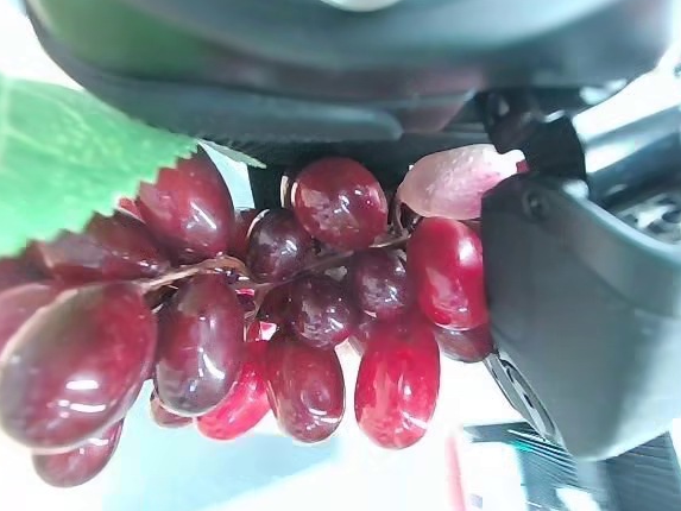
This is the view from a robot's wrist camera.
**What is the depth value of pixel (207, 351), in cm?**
8.0

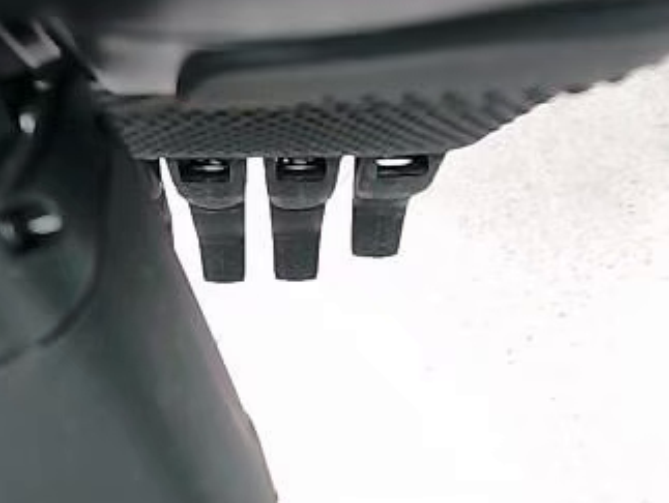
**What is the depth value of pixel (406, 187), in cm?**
14.0

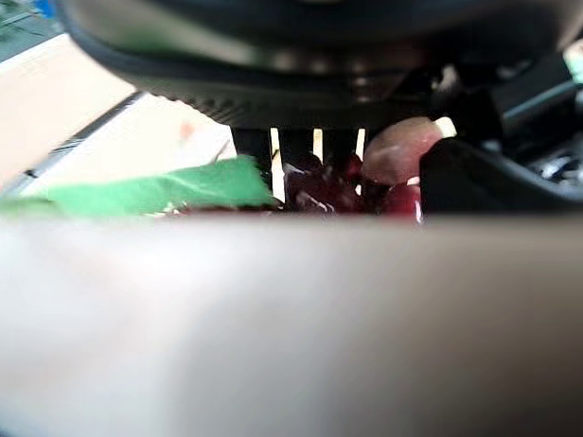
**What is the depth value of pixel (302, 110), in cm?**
6.5

